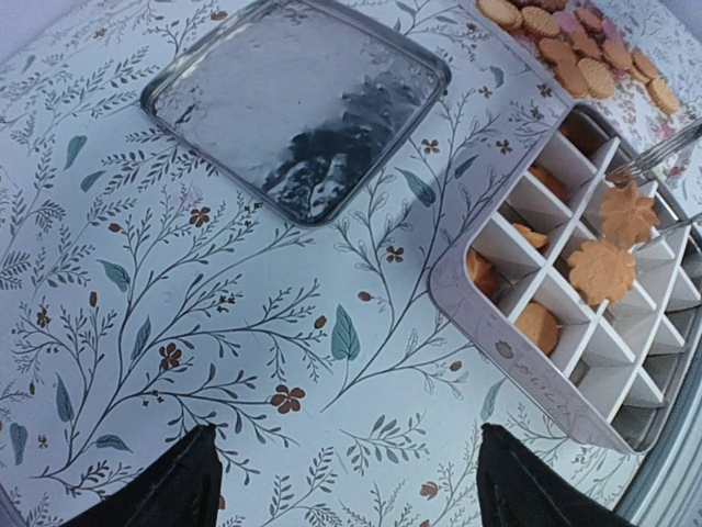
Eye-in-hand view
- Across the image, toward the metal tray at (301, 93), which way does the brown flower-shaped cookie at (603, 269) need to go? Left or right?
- Left.
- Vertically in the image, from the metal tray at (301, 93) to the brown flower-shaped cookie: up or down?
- Down.
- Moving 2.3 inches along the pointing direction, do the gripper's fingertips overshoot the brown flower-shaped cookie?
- No.
